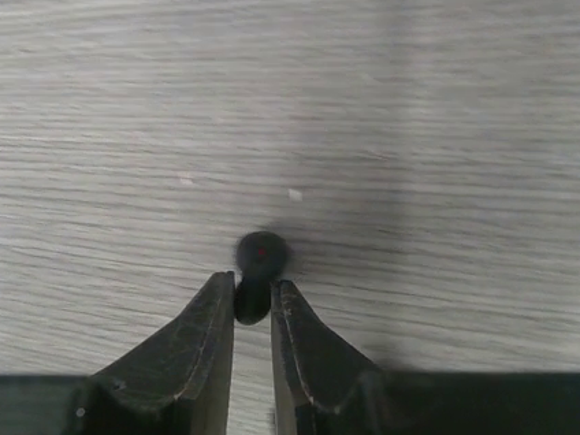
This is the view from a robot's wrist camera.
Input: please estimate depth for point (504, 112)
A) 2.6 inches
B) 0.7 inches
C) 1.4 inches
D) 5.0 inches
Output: D
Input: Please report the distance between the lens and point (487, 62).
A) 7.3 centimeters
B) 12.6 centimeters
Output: B
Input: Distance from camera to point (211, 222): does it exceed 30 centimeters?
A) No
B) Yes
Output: A
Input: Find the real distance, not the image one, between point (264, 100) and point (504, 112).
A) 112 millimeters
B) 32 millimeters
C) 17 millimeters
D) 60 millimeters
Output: D
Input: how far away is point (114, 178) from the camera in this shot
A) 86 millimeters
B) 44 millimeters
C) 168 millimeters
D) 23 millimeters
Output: C
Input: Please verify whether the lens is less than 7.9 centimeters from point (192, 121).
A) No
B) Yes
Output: A
